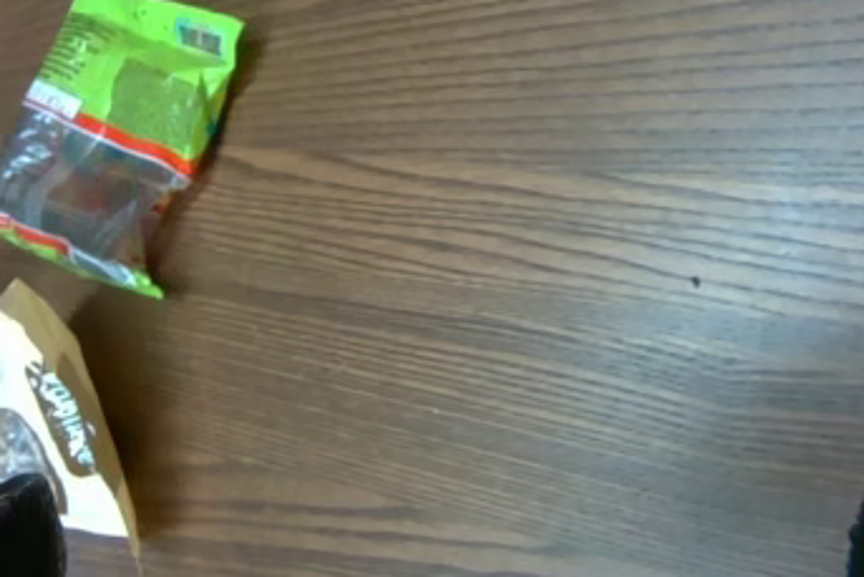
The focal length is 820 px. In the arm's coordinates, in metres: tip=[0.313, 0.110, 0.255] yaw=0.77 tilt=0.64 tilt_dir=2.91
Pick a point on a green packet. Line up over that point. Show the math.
Green packet: pixel (102, 149)
Spot straight below the gripper: (692, 364)
Offset right in the image ≈ -0.306 m
Offset up in the image ≈ 0.106 m
Image right, in the arm's axes = (cos(yaw), sin(yaw)) = (cos(0.77), sin(0.77)) = (0.718, 0.696)
Image up, in the arm's axes = (-sin(yaw), cos(yaw)) = (-0.696, 0.718)
Move = offset right × image right + offset up × image up = -0.306 × (0.718, 0.696) + 0.106 × (-0.696, 0.718) = (-0.293, -0.137) m
Target = tip + move = (0.313, 0.110) + (-0.293, -0.137) = (0.020, -0.027) m
Length of the move = √((-0.293)² + (-0.137)²) = 0.323 m
Lined up before moving (within 0.02 m)? 0.323 ≥ 0.02, so no
